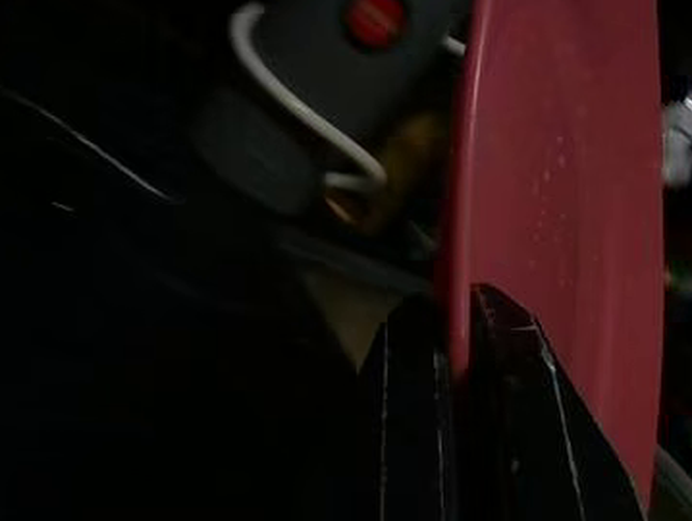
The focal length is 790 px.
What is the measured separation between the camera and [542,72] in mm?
195

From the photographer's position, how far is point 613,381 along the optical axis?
23.7 cm

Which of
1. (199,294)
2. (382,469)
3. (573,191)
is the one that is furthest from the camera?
(199,294)

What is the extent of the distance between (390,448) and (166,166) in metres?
0.488

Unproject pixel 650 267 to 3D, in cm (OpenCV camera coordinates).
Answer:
(9.7, 0.2, 24.8)

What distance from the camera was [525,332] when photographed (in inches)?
3.39

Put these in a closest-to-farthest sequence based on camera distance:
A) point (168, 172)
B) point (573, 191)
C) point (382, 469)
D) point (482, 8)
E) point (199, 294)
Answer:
point (382, 469)
point (482, 8)
point (573, 191)
point (199, 294)
point (168, 172)

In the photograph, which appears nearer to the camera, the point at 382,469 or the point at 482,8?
the point at 382,469

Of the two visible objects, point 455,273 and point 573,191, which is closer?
point 455,273

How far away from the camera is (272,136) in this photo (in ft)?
1.783

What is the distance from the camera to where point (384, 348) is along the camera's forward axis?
86mm

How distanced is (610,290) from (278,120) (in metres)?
0.339

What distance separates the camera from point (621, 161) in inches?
9.29

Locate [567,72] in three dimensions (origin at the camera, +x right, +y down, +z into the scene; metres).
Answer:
(0.060, -0.051, 0.210)

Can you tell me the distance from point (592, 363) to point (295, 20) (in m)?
0.357

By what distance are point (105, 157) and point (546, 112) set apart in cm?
35.2

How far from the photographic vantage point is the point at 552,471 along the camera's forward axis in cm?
7.2

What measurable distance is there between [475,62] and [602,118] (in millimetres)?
143

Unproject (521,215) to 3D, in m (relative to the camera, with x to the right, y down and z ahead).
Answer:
(0.040, -0.011, 0.181)

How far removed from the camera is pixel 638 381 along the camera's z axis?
24.2 cm

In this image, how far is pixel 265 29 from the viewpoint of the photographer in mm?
524

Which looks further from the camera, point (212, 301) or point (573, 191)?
point (212, 301)
